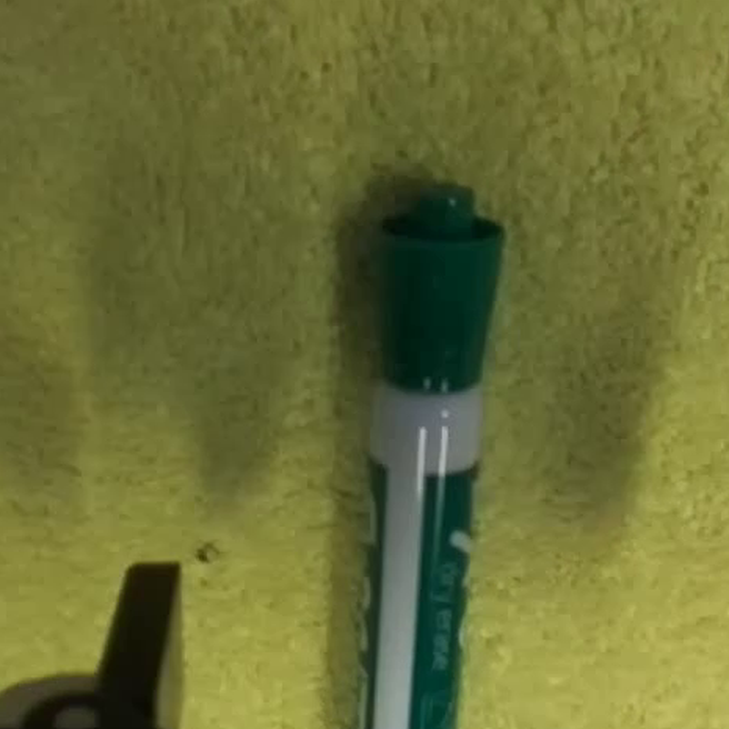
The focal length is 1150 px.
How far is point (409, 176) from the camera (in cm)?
16.8
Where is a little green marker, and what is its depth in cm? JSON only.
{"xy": [439, 240], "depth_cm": 16.2}
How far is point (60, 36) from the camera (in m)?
0.16
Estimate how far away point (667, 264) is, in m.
0.17
